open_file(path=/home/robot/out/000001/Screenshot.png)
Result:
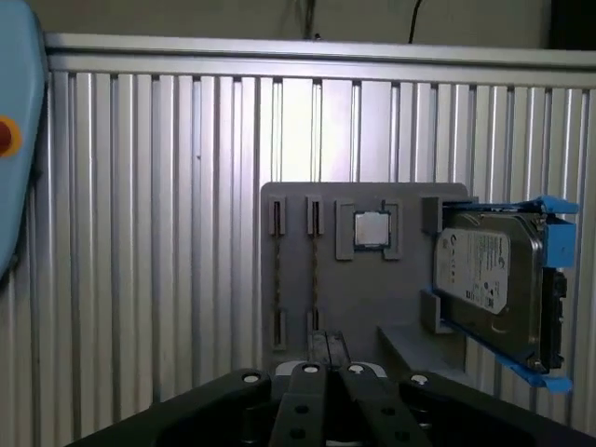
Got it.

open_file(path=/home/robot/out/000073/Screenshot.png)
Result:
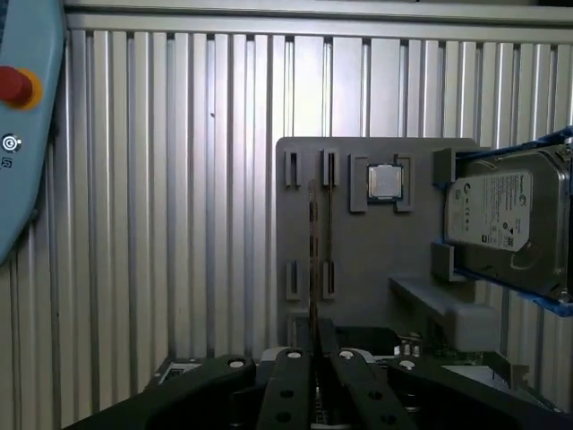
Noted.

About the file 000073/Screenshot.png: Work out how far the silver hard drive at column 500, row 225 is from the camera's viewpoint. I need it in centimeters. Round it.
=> About 27 centimetres
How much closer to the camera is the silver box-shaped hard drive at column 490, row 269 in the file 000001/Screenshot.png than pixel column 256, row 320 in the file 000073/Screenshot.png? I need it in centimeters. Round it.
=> 10 centimetres
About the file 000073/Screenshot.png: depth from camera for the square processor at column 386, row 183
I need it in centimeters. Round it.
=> About 35 centimetres
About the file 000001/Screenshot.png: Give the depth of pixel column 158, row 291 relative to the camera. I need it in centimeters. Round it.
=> About 37 centimetres
